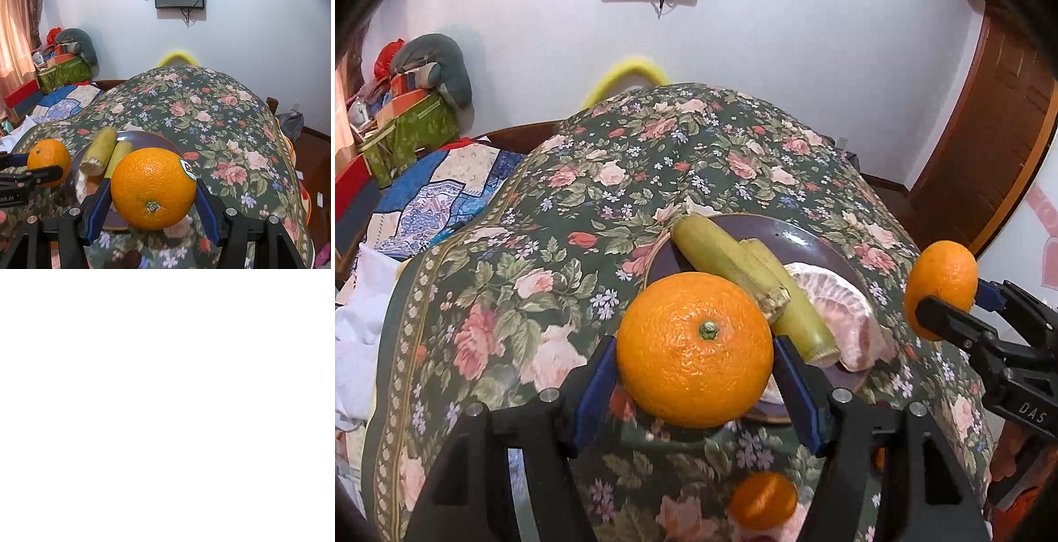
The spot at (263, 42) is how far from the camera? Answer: 93.4 cm
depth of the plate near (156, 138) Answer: 28.3 cm
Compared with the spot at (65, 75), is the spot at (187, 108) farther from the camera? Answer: No
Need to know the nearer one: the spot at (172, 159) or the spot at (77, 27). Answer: The spot at (172, 159)
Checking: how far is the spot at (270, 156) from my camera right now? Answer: 27.5 cm
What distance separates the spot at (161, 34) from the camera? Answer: 116.0 cm
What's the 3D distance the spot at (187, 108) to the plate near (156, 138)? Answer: 15.7 cm
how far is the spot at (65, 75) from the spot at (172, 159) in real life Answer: 157.7 cm
